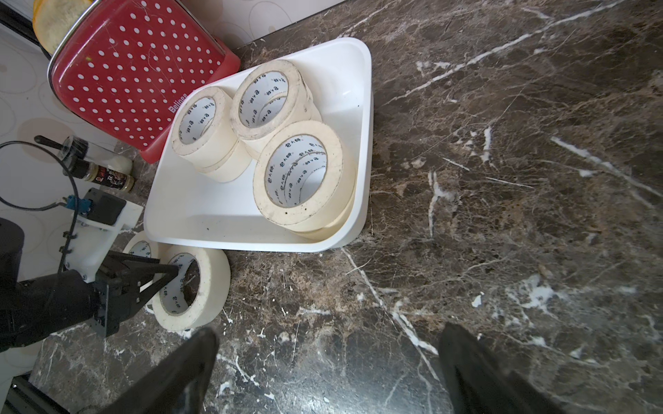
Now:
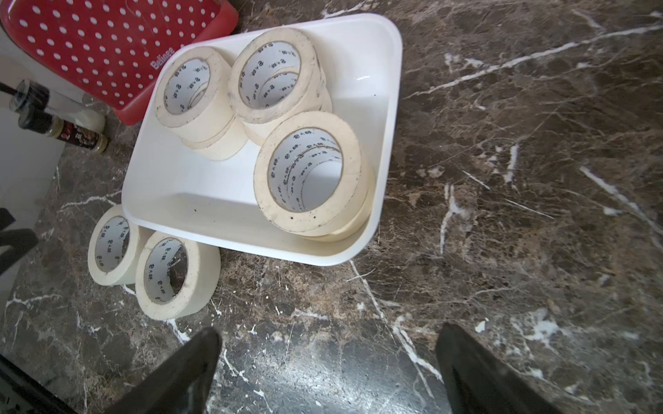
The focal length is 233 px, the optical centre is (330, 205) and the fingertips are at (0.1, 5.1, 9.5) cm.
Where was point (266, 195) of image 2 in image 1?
[264, 197]
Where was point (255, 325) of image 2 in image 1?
[263, 328]
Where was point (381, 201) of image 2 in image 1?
[364, 188]
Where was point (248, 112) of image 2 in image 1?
[247, 132]
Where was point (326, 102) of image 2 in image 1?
[315, 117]
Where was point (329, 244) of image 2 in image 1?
[323, 237]
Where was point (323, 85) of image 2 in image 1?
[310, 101]
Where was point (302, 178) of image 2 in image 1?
[299, 185]
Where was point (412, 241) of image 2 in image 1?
[403, 228]
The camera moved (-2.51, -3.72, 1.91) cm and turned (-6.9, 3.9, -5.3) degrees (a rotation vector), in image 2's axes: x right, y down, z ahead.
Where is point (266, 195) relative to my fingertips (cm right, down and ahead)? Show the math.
Same point in image 1: (264, 197)
Lens distortion: small
Corrected for the turn = (264, 197) rotated by (6.9, -3.9, 5.3) degrees = (248, 161)
Shift in y = 161 - 195 = -34 px
Pixels from centre = 161 - 205 = -44 px
Depth = (focal length × move down - pixels from centre × move ahead) / shift = (233 × (-3.72) - (-44) × 1.91) / (-34) = (-866.76 - (-84.04)) / (-34) = -782.72 / (-34) = 23.0 cm
Right of the camera = (x - centre x) × depth / focal length = (266 - 330) × 23.0 / 233 = -6.3 cm
Down from the camera = (y - centre y) × depth / focal length = (195 - 205) × 23.0 / 233 = -1.0 cm
Offset = (right, down, depth) - fingertips = (-6.3, -1.0, 23.0) - (0.1, 5.1, 9.5) = (-6.4, -6.1, 13.5) cm
Would closing now pinch that exact spot? no
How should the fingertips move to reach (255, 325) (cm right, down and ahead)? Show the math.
Same point in image 1: (263, 328)
Lens distortion: small
Corrected for the turn = (263, 328) rotated by (6.9, -3.9, 5.3) degrees = (240, 289)
Shift in y = 289 - 325 = -36 px
Pixels from centre = 289 - 205 = 84 px
Depth = (focal length × move down - pixels from centre × move ahead) / shift = (233 × (-3.72) - 84 × 1.91) / (-36) = (-866.76 - 160.44) / (-36) = -1027.2 / (-36) = 28.5 cm
Right of the camera ≈ -9.2 cm
Down from the camera ≈ 13.8 cm
Offset = (right, down, depth) - fingertips = (-9.2, 13.8, 28.5) - (0.1, 5.1, 9.5) = (-9.3, 8.7, 19.0) cm
Would closing now pinch that exact spot? no
